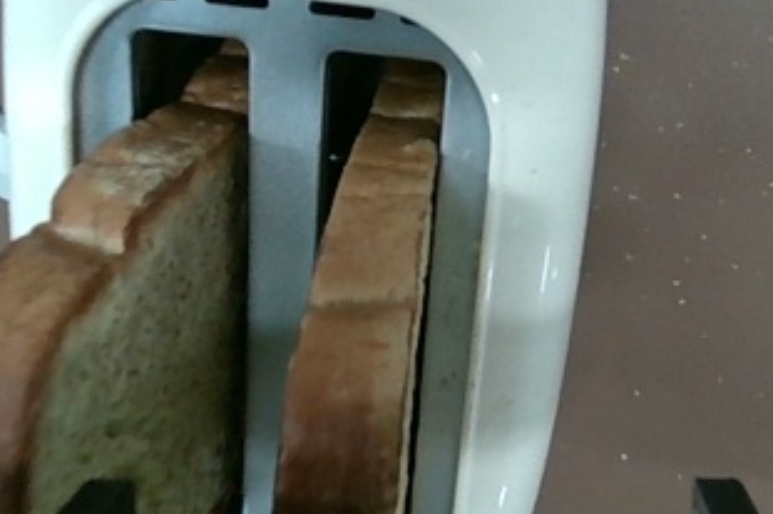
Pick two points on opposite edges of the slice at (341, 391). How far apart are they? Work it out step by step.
Real size ≈ 1.9 cm
Edges: (288, 386), (414, 399)
Size in pixels = √((414 − 288)² + (399 − 386)²) = 127 px
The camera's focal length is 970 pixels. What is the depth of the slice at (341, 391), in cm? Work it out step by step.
Distance = focal length × real size ÷ size in pixels = 970 × 1.9 ÷ 127 = 14.5 cm
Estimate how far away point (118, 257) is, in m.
0.17
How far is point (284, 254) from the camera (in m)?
0.21
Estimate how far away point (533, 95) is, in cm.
19.3
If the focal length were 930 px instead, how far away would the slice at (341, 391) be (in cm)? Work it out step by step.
Distance = focal length × real size ÷ size in pixels = 930 × 1.9 ÷ 127 = 13.9 cm
